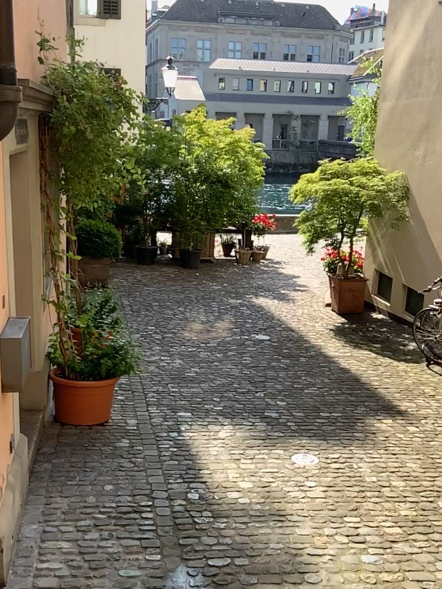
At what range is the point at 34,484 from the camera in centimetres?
435

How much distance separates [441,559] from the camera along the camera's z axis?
147 inches

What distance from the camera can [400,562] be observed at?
3.68 meters

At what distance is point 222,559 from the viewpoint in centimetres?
363

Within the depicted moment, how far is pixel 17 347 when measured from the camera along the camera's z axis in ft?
12.7

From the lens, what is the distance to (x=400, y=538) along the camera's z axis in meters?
3.93

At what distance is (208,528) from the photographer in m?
3.94
